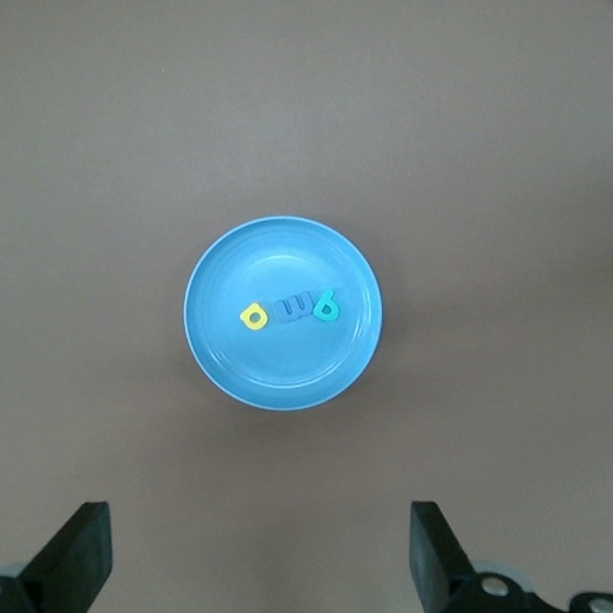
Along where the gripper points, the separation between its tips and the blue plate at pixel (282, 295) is 0.368 m.
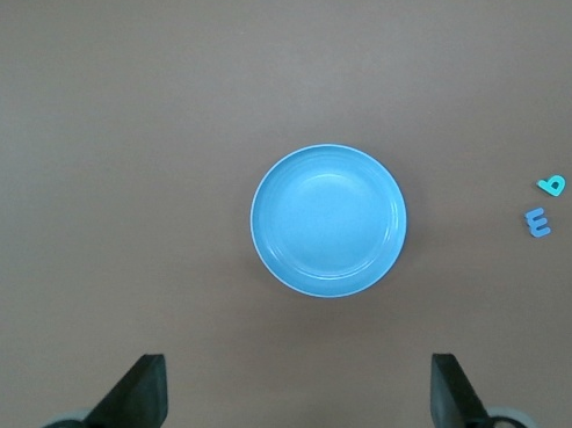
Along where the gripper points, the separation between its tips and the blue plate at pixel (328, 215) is 0.427 m.
